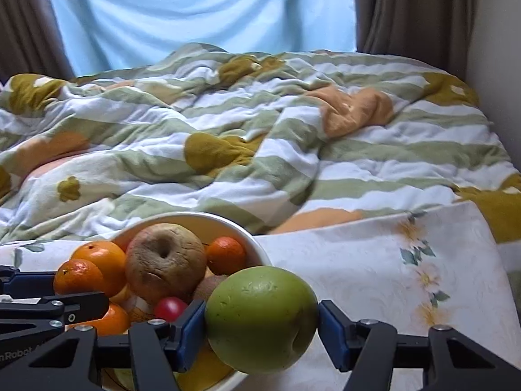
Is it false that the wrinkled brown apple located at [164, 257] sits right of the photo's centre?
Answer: yes
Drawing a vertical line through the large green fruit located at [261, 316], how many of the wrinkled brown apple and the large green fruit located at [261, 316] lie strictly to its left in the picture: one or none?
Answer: one
